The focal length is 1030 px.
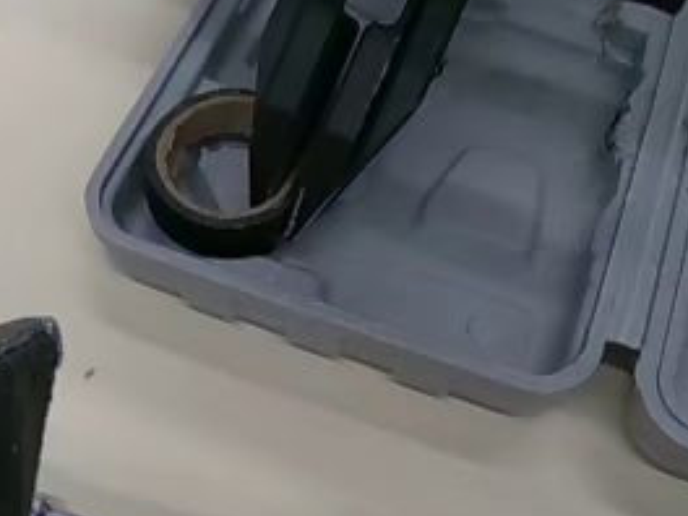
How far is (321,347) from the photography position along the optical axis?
22.7 cm

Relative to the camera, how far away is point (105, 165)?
22.9 cm

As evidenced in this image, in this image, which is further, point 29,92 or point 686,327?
point 29,92

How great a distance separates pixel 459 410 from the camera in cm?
22.5

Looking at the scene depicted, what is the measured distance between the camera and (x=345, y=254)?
0.777 ft

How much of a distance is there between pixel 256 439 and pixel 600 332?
0.077m

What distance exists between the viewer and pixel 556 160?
254 millimetres

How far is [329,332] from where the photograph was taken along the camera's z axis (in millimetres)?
219

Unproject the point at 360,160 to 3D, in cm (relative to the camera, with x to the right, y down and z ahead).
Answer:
(0.4, -2.1, 22.0)

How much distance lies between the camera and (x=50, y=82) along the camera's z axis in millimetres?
265

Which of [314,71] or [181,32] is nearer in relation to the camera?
[314,71]

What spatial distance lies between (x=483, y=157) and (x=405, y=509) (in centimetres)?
8.9

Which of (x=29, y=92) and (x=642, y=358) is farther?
(x=29, y=92)

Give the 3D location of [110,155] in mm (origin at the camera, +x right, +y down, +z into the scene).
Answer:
(-53, -23, 230)

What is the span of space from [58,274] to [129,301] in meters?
0.018

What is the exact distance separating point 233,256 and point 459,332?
54mm

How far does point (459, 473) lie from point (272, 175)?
76mm

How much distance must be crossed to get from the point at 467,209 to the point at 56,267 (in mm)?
98

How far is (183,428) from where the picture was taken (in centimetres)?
22.0

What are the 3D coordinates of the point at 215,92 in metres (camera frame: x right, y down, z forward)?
(-0.031, -0.039, 0.242)

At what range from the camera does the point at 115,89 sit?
26.5cm
